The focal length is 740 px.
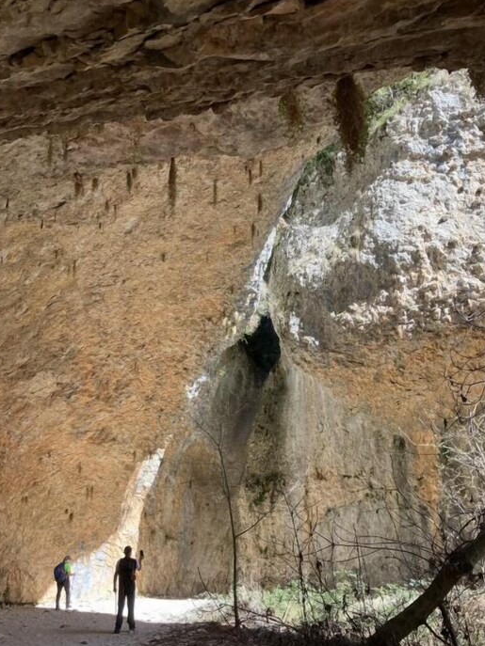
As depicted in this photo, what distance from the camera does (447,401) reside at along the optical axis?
12866mm

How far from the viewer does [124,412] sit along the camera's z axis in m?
15.6

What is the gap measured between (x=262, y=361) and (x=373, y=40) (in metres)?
14.9

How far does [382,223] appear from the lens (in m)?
12.4

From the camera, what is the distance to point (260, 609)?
12.0 meters

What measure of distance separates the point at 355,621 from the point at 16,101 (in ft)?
15.5

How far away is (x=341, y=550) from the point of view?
15.4 m

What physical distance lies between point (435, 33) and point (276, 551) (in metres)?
12.8

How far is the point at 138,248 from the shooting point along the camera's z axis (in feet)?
40.5

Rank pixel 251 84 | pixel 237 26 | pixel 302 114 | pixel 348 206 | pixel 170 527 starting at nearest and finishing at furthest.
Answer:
pixel 237 26
pixel 251 84
pixel 302 114
pixel 348 206
pixel 170 527

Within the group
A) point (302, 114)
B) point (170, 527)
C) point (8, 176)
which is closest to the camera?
point (302, 114)

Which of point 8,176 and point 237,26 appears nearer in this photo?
point 237,26

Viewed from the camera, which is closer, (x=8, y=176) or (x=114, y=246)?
(x=8, y=176)

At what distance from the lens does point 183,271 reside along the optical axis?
13291mm

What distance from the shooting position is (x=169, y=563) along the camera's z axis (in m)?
18.0

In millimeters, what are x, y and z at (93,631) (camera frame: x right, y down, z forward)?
(-2054, 4266, 10282)

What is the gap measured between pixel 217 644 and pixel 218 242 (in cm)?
653

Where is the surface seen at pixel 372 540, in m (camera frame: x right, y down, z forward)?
(2.61, 4.36, 14.83)

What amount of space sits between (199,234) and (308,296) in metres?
2.40

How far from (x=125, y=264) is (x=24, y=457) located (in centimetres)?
474

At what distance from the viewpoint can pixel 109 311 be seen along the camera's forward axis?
13.4 metres

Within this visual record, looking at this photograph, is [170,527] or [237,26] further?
[170,527]

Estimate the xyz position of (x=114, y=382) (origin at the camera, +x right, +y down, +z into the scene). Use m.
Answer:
(-2.55, 1.18, 14.82)
